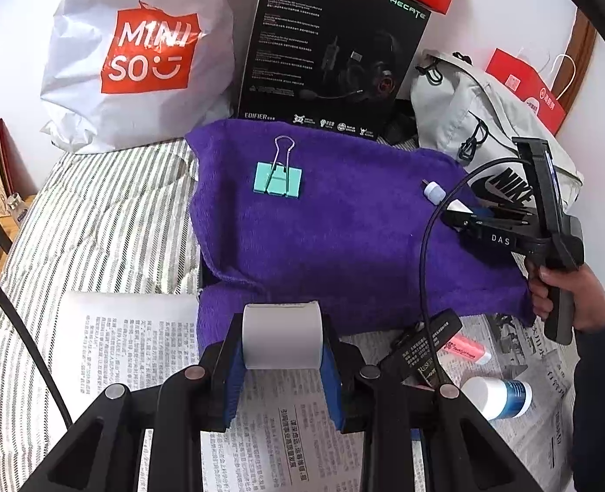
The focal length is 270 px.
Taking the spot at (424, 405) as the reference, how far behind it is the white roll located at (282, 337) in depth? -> 4 cm
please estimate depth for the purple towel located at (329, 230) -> 23 cm
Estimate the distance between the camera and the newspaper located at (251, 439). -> 12 cm
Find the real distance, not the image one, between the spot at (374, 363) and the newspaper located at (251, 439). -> 10 cm
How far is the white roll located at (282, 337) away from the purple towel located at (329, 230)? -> 14 cm
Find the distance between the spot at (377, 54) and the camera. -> 26 cm
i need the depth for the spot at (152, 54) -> 16 cm
